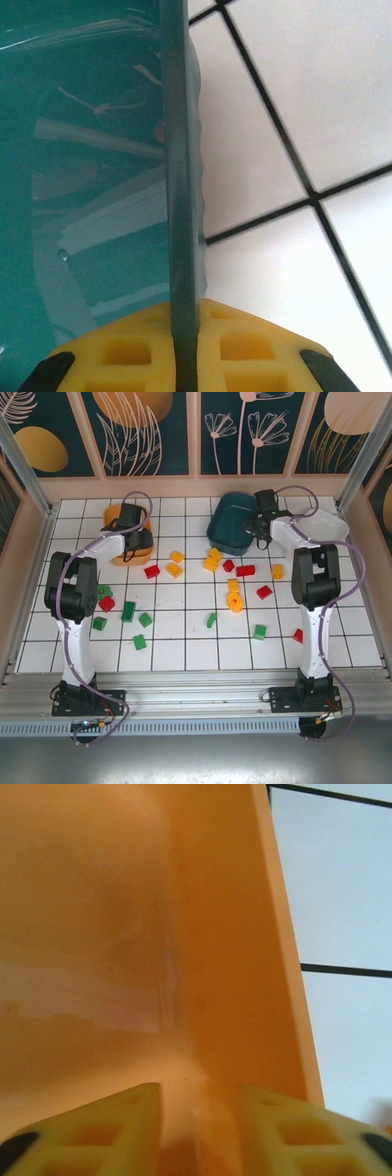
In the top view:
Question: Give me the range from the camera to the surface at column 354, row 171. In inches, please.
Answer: 5.3

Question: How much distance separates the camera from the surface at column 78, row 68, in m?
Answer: 0.157

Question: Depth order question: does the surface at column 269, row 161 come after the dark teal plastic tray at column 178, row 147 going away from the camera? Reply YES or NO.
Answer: YES

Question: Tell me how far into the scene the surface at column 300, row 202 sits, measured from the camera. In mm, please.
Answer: 138

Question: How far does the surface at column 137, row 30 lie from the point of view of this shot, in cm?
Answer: 15.1

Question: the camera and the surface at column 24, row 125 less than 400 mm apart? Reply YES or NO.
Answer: YES

